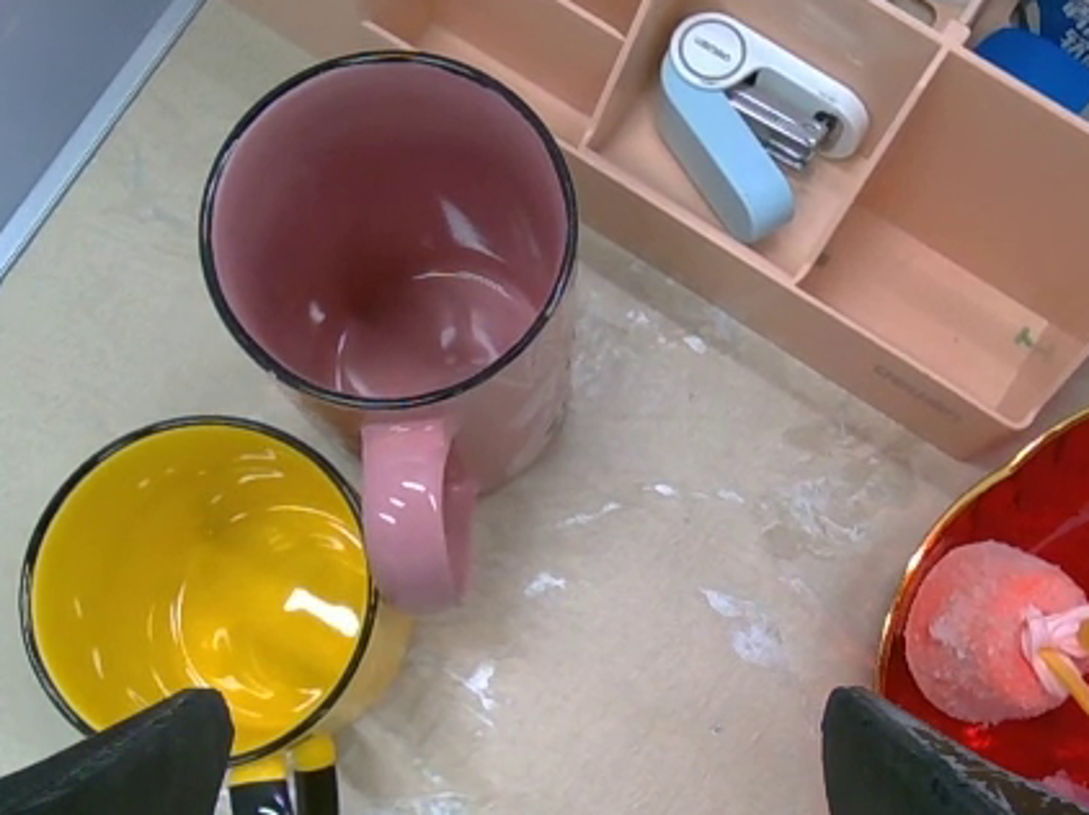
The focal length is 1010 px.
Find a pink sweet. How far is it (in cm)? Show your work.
Location: (987, 604)
Edge pixels: (957, 718), (1037, 557)
Size in pixels = √((1037 − 957)² + (718 − 557)²) = 180 px
Actual size ≈ 5.5 cm
Depth = focal length × actual size / size in pixels = 1010 × 5.5 / 180 = 30.9 cm
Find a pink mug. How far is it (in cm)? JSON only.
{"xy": [390, 205], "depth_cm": 28.6}
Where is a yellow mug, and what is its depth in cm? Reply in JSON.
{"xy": [194, 558], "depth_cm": 32.0}
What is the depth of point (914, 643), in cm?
30.5
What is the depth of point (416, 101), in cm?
24.5
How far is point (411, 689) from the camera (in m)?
0.329
